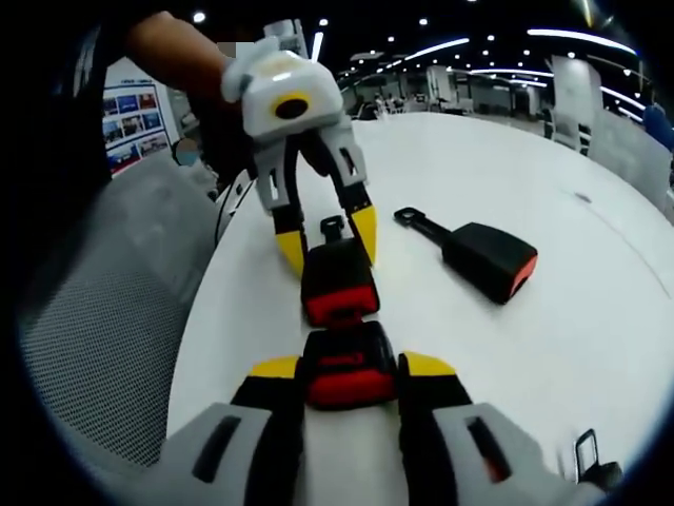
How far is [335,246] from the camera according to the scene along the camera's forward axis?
0.18m

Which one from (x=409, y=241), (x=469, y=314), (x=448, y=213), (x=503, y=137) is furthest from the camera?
(x=503, y=137)

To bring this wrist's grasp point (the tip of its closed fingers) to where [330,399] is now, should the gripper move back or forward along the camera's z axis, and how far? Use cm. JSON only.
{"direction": "back", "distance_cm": 2.7}

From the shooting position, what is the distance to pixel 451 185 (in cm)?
29.0

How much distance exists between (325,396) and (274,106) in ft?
0.59

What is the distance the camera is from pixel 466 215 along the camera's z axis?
0.733 ft

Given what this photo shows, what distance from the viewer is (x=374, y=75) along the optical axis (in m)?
4.56

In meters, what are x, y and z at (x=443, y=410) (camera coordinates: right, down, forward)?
(0.033, 0.050, 0.055)

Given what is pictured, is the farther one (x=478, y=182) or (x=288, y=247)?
(x=478, y=182)

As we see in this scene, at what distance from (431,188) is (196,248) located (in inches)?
13.74

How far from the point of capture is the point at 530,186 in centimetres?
25.7

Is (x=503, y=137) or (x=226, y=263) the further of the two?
(x=503, y=137)

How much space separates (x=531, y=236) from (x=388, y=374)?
0.21 m

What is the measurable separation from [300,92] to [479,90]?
20.831 feet

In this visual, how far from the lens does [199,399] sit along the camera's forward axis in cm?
11.5

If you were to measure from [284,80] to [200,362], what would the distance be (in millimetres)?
219

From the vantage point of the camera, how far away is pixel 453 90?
3.89 meters

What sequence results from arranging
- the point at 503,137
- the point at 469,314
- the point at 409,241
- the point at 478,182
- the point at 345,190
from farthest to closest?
the point at 503,137 → the point at 478,182 → the point at 409,241 → the point at 345,190 → the point at 469,314

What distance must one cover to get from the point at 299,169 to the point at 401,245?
39.4 cm

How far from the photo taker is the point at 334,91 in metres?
0.12

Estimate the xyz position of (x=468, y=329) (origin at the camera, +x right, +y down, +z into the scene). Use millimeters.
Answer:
(81, 47, 125)

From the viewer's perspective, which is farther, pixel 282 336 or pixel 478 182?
pixel 478 182

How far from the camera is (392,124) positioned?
2.871ft

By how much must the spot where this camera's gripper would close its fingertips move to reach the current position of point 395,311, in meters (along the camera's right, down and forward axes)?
(0.032, -0.024, 0.026)

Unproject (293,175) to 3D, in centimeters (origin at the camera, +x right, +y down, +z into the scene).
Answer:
(-4.6, -7.4, 18.6)

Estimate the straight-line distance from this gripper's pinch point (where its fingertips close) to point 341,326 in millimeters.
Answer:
22

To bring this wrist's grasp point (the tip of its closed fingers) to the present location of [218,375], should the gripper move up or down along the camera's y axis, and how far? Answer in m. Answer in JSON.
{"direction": "down", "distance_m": 0.026}
